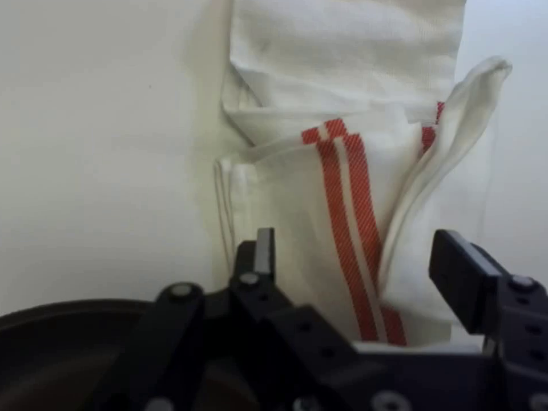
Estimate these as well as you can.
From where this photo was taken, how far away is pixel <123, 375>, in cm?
8.5 centimeters.
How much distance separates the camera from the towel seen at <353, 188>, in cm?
About 23.9 centimeters from the camera.
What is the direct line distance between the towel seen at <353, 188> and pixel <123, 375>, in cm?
It comes to 17.7 centimeters.
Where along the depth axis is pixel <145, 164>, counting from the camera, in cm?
It's roughly 27.3 centimeters from the lens.
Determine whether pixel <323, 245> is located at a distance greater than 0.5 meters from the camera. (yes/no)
no
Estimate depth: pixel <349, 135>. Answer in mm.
241 millimeters, roughly.
